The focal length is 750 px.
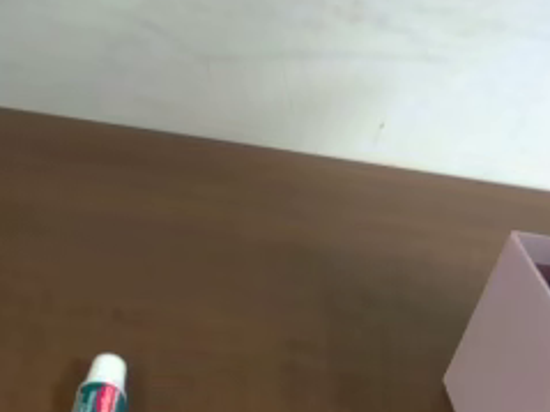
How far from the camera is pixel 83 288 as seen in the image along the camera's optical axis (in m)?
0.41

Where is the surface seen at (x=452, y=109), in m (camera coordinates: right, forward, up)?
(0.137, 0.634, 0.076)

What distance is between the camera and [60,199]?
0.49 m

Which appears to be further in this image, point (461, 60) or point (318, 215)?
point (461, 60)

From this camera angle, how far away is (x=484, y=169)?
2.167 feet

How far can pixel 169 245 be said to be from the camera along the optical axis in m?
0.47

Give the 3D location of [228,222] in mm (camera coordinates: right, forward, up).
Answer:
(-33, 512, -11)

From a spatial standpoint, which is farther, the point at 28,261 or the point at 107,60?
the point at 107,60

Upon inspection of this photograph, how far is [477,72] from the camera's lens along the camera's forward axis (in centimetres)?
62.0

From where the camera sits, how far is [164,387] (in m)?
0.35

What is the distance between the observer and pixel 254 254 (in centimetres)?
48.2

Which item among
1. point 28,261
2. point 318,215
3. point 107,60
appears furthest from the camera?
point 107,60

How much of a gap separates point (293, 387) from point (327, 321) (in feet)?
0.22

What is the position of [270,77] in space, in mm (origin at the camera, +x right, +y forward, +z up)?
(-6, 610, 102)

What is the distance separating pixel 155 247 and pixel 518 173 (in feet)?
1.12

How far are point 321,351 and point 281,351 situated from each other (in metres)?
0.02

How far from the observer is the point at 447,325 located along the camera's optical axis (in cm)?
45.7

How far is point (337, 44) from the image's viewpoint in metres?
0.60

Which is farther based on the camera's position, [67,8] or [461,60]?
[461,60]

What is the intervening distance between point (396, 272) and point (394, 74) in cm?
18.7

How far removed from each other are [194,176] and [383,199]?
0.15 m

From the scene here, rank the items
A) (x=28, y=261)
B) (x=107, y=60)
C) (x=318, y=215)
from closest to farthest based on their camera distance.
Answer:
1. (x=28, y=261)
2. (x=318, y=215)
3. (x=107, y=60)

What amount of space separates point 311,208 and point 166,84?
16.0 cm
